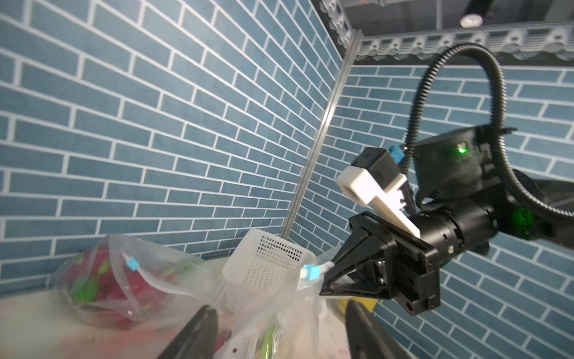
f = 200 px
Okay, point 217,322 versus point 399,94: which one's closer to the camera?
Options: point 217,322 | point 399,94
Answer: point 217,322
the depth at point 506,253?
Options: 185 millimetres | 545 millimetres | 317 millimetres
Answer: 545 millimetres
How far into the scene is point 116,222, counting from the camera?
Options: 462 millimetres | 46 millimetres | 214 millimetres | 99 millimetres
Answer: 462 millimetres
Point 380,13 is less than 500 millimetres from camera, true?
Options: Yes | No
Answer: No
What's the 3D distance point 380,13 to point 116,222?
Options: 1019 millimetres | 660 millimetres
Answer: 1019 millimetres
